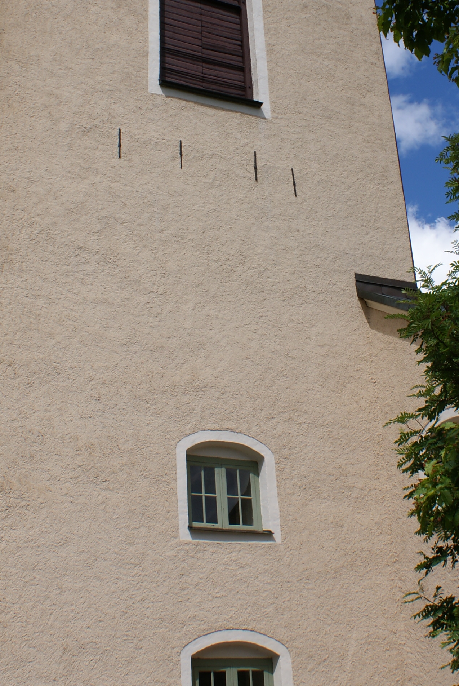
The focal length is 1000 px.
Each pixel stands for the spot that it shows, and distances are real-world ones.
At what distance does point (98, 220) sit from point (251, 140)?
239 cm

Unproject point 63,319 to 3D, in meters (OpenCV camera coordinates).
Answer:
(-1.61, -0.24, 9.85)

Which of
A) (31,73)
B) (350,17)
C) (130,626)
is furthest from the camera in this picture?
(350,17)

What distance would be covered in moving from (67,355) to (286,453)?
245cm

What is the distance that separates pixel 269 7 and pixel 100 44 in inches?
108

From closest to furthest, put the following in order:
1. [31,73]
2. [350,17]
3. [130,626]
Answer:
[130,626], [31,73], [350,17]

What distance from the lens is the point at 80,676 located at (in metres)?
8.76

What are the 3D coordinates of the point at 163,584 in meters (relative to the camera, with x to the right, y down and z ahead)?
(-0.58, 2.14, 9.35)

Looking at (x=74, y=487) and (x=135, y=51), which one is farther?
(x=135, y=51)

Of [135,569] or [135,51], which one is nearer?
[135,569]

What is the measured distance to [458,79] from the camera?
18.8 feet

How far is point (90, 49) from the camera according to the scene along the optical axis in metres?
11.2

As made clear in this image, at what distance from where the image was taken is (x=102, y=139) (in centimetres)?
1081

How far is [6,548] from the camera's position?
29.1ft

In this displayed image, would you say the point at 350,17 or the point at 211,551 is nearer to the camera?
the point at 211,551

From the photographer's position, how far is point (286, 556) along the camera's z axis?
32.8ft

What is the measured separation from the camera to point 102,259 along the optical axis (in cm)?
1028

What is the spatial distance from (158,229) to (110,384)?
187 centimetres

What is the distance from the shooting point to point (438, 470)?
5.65m

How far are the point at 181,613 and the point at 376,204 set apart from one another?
557cm

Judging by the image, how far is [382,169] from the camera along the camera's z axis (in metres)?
12.6

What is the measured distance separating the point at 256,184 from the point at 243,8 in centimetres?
279

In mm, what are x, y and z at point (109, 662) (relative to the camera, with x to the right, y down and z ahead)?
(-1008, 2672, 8903)
